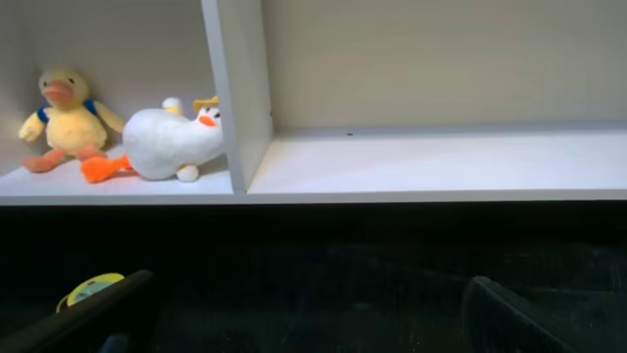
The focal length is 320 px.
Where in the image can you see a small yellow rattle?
[89,288]

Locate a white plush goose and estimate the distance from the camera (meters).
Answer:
[167,144], 0.321 meters

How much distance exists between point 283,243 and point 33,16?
1.382 feet

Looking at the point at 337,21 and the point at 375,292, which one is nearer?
the point at 375,292

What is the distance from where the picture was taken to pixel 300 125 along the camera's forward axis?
467 mm

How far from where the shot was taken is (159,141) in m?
0.32

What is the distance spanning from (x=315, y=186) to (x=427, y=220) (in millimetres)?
161

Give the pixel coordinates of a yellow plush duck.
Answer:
(65, 117)

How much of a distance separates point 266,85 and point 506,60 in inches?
12.62

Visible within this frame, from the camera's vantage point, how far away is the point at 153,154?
32.5 cm

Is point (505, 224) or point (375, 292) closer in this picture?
point (375, 292)

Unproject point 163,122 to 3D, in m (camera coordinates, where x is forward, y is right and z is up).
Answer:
(0.323, -0.150, 0.058)

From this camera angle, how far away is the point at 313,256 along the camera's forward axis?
353 millimetres

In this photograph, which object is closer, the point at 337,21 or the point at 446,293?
the point at 446,293

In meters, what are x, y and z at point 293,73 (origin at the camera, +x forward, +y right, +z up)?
(0.434, -0.025, 0.144)

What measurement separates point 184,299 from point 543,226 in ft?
1.31

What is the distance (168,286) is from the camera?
12.85 inches

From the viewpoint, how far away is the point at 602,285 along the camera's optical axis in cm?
29.4

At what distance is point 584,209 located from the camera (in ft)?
1.20

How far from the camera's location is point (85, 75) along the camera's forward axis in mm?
429
